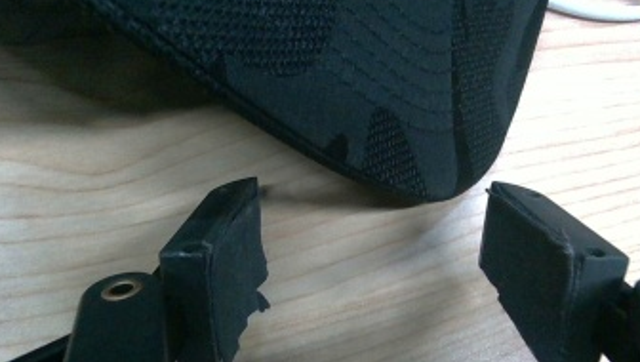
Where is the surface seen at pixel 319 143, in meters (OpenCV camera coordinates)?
(0.000, -0.007, 0.081)

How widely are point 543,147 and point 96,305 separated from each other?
0.14 meters

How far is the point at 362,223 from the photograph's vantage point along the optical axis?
0.12 meters

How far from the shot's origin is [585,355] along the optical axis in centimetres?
6.9

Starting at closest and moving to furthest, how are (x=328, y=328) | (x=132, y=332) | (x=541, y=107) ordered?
1. (x=132, y=332)
2. (x=328, y=328)
3. (x=541, y=107)

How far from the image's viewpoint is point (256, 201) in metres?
0.09

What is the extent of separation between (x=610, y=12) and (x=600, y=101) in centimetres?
4.9

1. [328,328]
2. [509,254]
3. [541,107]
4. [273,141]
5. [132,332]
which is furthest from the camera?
[541,107]

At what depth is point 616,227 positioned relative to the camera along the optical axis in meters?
0.13

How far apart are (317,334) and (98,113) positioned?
90 mm

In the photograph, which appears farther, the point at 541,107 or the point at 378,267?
the point at 541,107

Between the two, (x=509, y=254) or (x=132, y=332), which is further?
(x=509, y=254)

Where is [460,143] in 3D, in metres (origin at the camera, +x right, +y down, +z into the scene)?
(0.039, -0.010, 0.114)

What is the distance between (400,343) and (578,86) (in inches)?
4.90

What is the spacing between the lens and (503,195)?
0.292 ft

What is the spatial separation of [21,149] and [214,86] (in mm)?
83

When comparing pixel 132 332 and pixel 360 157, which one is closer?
pixel 132 332

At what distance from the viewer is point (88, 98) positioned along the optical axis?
0.13 metres

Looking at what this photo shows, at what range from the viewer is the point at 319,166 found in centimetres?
12.7

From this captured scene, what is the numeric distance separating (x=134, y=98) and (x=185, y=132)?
0.02 m

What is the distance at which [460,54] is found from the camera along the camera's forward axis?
0.368 feet

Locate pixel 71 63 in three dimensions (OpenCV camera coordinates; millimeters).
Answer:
(-77, -36, 132)

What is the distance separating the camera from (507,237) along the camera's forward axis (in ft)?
0.28
